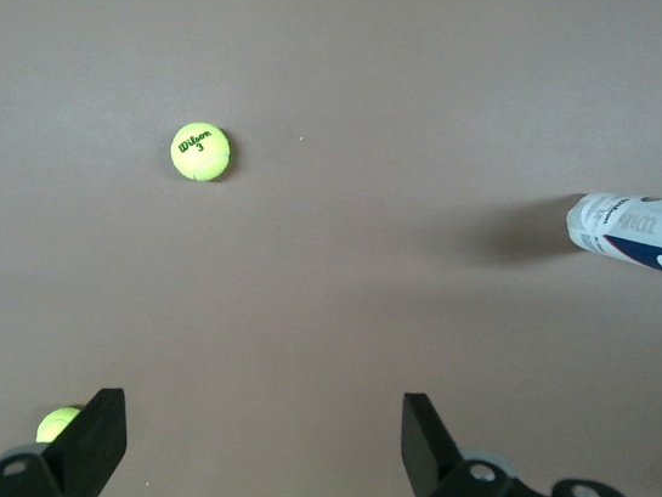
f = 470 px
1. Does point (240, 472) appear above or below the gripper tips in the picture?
Below
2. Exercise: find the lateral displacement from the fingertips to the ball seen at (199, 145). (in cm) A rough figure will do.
10 cm left
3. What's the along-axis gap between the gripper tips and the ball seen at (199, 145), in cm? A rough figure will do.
39 cm
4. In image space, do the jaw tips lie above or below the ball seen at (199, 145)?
Below
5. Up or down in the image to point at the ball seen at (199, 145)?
Up
